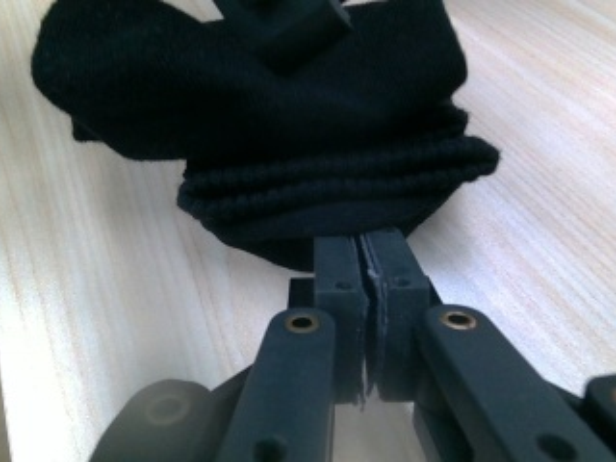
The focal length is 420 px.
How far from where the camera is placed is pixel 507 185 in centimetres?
12.2

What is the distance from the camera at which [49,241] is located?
0.448ft

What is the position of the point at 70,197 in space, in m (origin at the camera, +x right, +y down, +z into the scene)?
(-0.082, -0.012, 0.145)

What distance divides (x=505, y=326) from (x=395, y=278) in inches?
1.83

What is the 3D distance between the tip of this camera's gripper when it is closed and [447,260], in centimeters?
2.7

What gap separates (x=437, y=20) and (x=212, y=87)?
49 mm

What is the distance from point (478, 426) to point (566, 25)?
0.16 m

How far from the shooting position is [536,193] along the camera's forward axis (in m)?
0.12

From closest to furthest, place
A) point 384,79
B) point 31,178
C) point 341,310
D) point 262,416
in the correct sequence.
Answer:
point 262,416 < point 341,310 < point 384,79 < point 31,178

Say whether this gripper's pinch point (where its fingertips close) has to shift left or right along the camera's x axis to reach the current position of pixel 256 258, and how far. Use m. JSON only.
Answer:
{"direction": "left", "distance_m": 0.026}

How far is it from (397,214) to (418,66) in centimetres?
3.2

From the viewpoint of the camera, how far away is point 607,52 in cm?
14.4

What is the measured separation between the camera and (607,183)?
118mm

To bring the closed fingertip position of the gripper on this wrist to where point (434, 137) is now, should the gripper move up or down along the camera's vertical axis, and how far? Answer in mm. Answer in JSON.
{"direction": "up", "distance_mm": 27}

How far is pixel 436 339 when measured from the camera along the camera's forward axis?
2.49 inches

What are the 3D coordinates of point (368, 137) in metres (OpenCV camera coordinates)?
(0.013, -0.020, 0.090)

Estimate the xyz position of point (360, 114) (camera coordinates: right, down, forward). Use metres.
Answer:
(0.011, -0.025, 0.090)

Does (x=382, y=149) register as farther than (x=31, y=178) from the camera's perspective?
No

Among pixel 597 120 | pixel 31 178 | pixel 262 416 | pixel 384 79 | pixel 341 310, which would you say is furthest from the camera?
pixel 31 178

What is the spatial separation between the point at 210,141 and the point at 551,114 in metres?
0.11

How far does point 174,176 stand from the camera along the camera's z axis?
0.14 meters

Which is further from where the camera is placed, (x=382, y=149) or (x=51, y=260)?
(x=51, y=260)

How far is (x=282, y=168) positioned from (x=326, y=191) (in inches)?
0.42

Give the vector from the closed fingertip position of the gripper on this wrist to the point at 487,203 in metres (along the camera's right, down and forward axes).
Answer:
(0.041, -0.015, 0.008)

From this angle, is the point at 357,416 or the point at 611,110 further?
the point at 611,110

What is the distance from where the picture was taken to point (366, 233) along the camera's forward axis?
3.54 inches

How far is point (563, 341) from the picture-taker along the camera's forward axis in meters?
0.10
